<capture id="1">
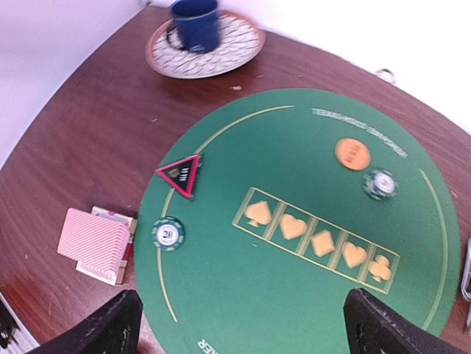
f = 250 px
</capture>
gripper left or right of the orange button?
Left.
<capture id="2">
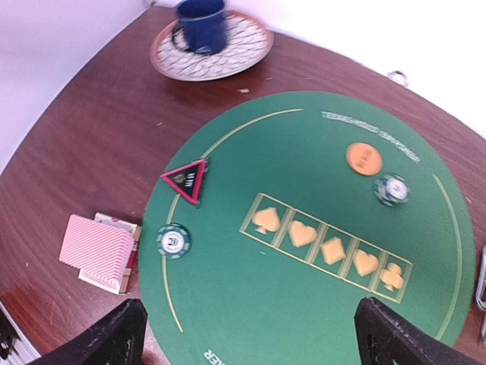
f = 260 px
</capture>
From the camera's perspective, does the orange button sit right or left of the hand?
Right.
